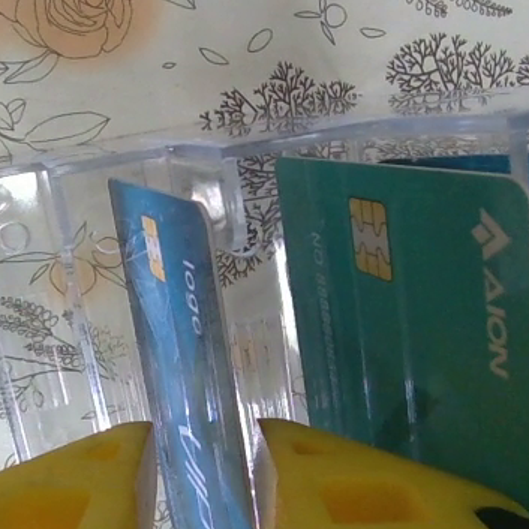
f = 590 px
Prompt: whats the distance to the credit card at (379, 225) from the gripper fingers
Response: Distance is 4.5 cm.

